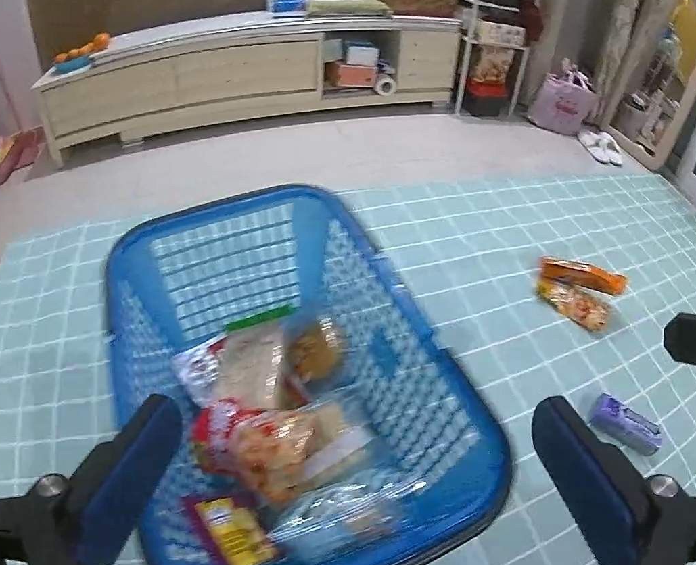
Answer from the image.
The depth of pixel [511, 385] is 34.7 cm.
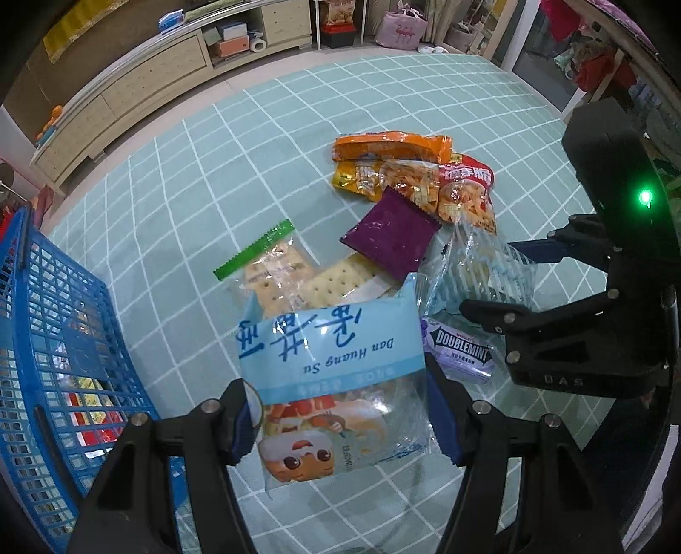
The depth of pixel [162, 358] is 17.2 cm.
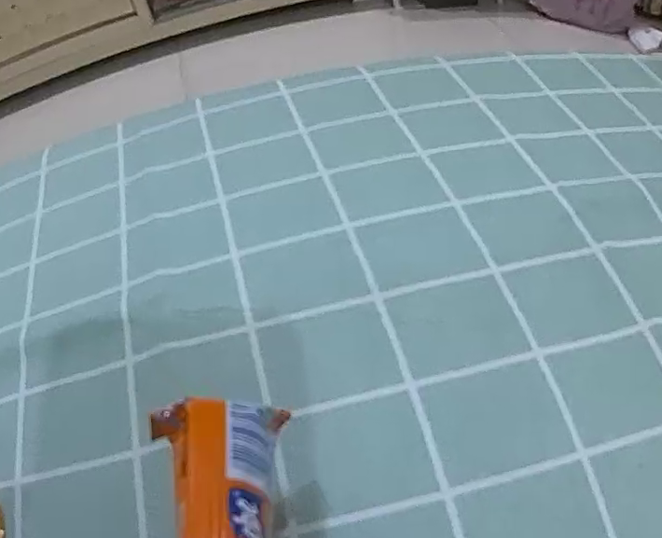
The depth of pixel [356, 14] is 131.8 cm.
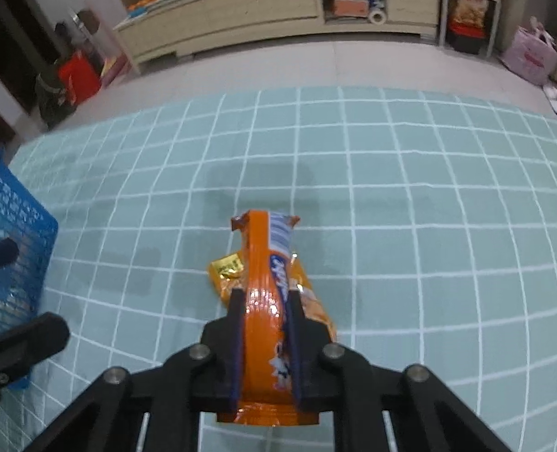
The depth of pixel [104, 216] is 27.6 cm.
